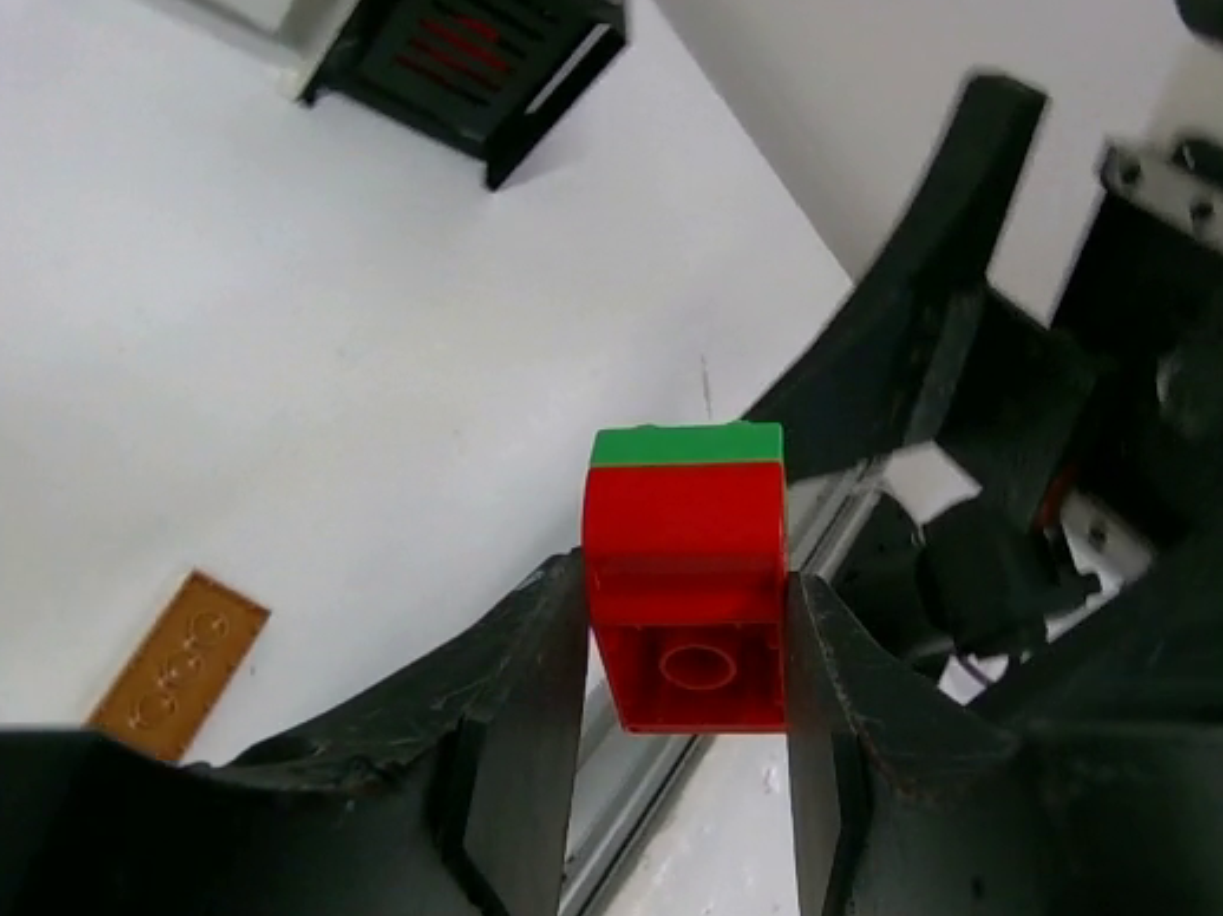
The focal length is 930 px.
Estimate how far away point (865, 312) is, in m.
0.224
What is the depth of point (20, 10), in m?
0.376
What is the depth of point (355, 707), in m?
0.089
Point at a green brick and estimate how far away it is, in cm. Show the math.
Position in the image: (740, 440)
Endpoints: (593, 447), (782, 442)
Size in the image = sqrt((782 - 593)^2 + (447 - 442)^2) = 189 px
Physical size: about 3.1 cm
Distance = focal length * physical size / size in the image = 930 * 3.1 / 189 = 15.3 cm
